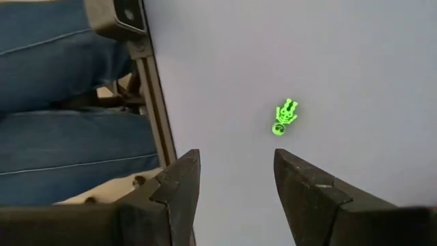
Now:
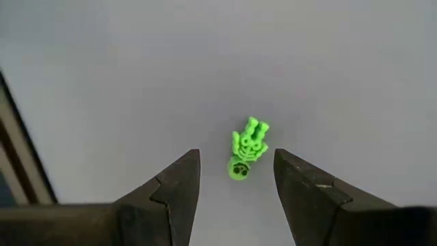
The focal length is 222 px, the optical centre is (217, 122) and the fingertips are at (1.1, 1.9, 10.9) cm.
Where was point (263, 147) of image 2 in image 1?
[294, 116]
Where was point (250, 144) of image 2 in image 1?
[286, 113]
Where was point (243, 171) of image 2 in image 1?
[281, 129]
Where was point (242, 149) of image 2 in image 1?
[281, 116]
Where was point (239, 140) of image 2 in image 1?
[279, 110]
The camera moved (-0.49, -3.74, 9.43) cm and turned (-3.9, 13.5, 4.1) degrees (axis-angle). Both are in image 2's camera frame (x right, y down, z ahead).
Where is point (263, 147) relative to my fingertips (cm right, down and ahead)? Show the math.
Same point in image 1: (294, 116)
Lens distortion: small
Without the rotation = (294, 116) rotated by (3.9, -13.5, -4.1) degrees = (238, 98)
Shift in y = 98 - 147 = -49 px
Pixels from centre = 98 - 122 = -24 px
Depth = (focal length * move down - pixels from centre * move ahead) / shift = (222 * (-3.74) - (-24) * 9.43) / (-49) = (-830.28 - (-226.32)) / (-49) = -603.96 / (-49) = 12.3 cm
Right of the camera = (x - centre x) * depth / focal length = (263 - 217) * 12.3 / 222 = 2.5 cm
Down from the camera = (y - centre y) * depth / focal length = (147 - 122) * 12.3 / 222 = 1.4 cm
Offset = (right, down, depth) - fingertips = (2.5, 1.4, 12.3) - (1.1, 1.9, 10.9) = (1.4, -0.5, 1.4) cm
Is that point where the fingertips would close? maybe
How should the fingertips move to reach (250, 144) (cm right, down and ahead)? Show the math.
Same point in image 1: (286, 113)
Lens distortion: small
Without the rotation = (286, 113) rotated by (3.9, -13.5, -4.1) degrees = (231, 96)
Shift in y = 96 - 144 = -48 px
Pixels from centre = 96 - 122 = -26 px
Depth = (focal length * move down - pixels from centre * move ahead) / shift = (222 * (-3.74) - (-26) * 9.43) / (-48) = (-830.28 - (-245.18)) / (-48) = -585.1 / (-48) = 12.2 cm
Right of the camera = (x - centre x) * depth / focal length = (250 - 217) * 12.2 / 222 = 1.8 cm
Down from the camera = (y - centre y) * depth / focal length = (144 - 122) * 12.2 / 222 = 1.2 cm
Offset = (right, down, depth) - fingertips = (1.8, 1.2, 12.2) - (1.1, 1.9, 10.9) = (0.7, -0.7, 1.3) cm
Is that point where the fingertips would close? maybe
